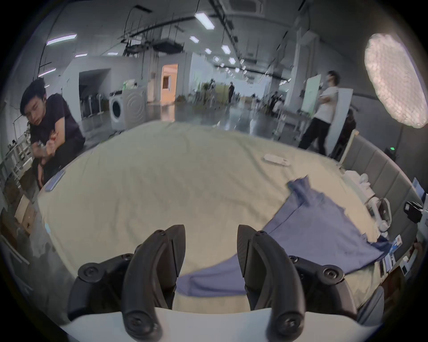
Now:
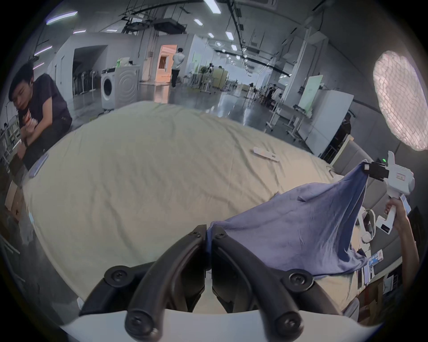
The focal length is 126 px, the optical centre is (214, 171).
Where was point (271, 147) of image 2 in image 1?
[281, 153]
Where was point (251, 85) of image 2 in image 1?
[253, 96]
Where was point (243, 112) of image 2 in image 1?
[249, 124]
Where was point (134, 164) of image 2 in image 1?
[156, 177]
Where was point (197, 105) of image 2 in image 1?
[204, 121]
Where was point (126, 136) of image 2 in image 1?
[144, 153]
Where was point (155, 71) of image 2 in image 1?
[159, 91]
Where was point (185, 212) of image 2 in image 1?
[209, 216]
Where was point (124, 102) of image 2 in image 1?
[134, 123]
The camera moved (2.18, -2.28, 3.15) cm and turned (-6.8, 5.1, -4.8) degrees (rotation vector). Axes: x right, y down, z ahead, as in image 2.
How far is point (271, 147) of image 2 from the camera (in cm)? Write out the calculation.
Same point in image 1: (281, 153)
Lens distortion: too large to triangulate
Depth by eye ≈ 74.5 cm
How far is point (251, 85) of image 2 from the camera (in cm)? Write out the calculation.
Same point in image 1: (253, 96)
Lens distortion: too large to triangulate
Depth by eye ≈ 550.6 cm
